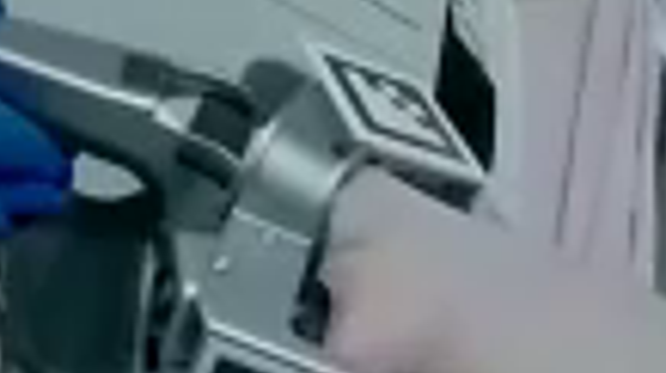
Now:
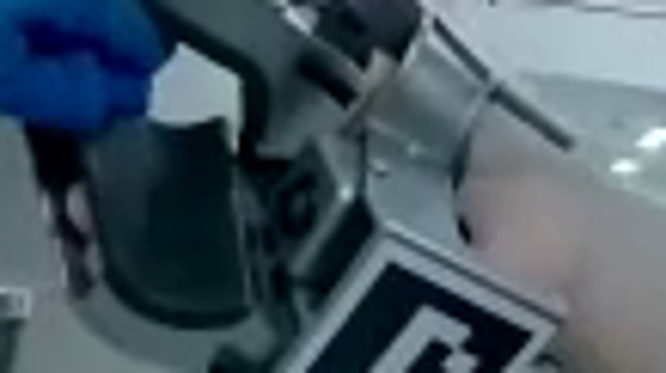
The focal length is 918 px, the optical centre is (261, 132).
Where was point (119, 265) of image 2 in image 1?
moved
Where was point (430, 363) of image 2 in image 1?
moved
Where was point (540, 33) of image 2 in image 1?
out of view
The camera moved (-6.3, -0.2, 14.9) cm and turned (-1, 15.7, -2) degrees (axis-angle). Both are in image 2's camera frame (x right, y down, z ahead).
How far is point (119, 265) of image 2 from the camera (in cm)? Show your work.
Same point in image 1: it moved, so can't triangulate
Depth by eye: about 24.0 cm
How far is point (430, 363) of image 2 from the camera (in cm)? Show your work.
Same point in image 1: it moved, so can't triangulate
Depth by eye: about 22.7 cm
